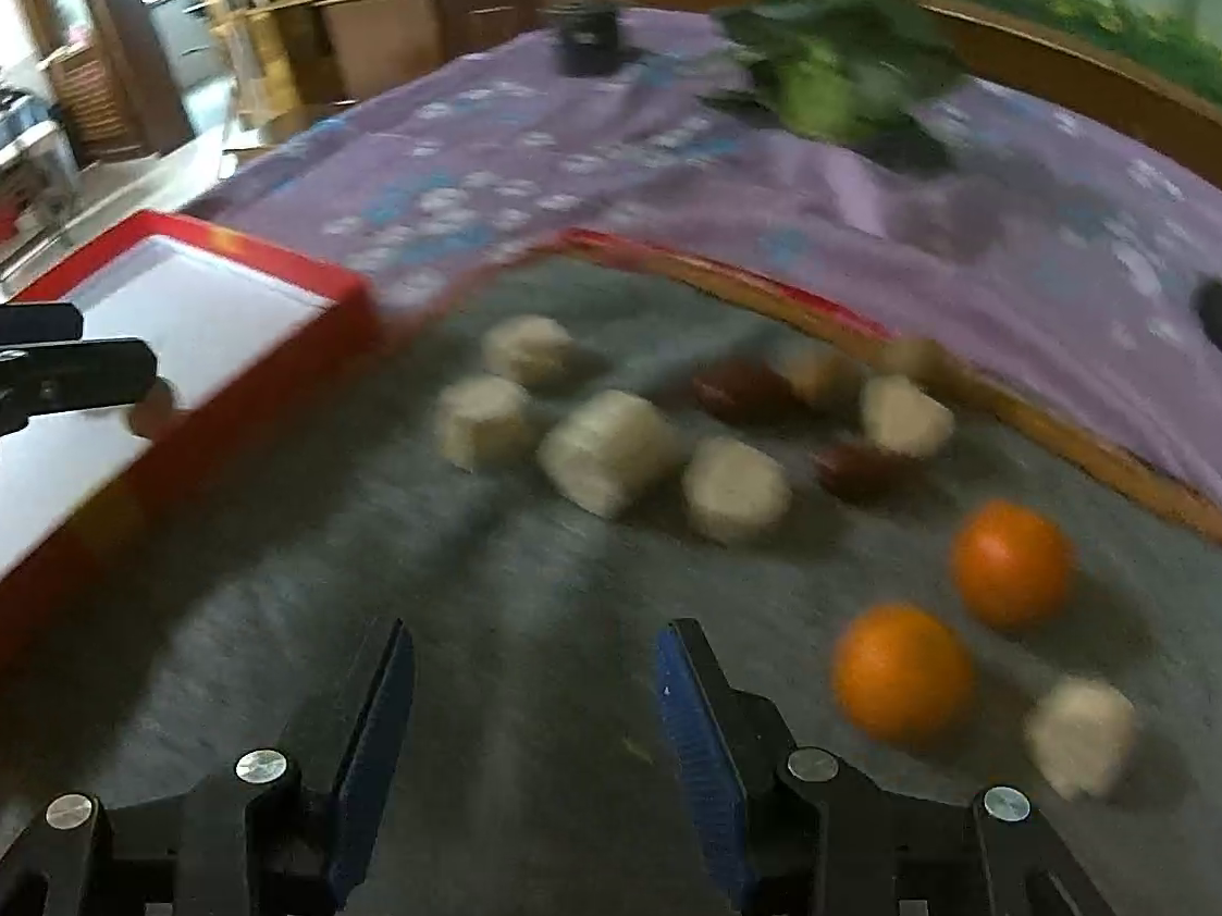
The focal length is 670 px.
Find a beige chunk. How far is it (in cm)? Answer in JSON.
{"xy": [617, 444], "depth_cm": 18.6}
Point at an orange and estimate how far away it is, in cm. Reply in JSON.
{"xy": [901, 670], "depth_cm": 12.9}
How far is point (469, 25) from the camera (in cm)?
130.2
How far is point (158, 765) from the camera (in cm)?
15.9
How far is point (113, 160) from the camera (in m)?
3.259
